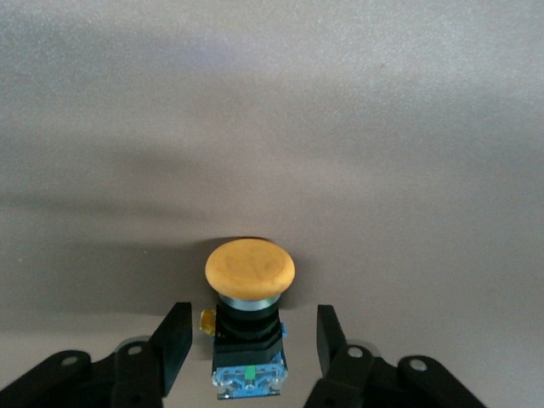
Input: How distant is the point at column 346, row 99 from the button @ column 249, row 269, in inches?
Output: around 3.2 inches
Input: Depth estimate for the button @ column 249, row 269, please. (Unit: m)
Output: around 0.137 meters
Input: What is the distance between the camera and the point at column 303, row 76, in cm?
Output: around 13.0 centimeters
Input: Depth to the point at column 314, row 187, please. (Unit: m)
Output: around 0.150 meters
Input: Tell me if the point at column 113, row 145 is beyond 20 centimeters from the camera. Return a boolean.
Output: false
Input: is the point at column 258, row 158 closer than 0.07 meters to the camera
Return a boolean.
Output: false
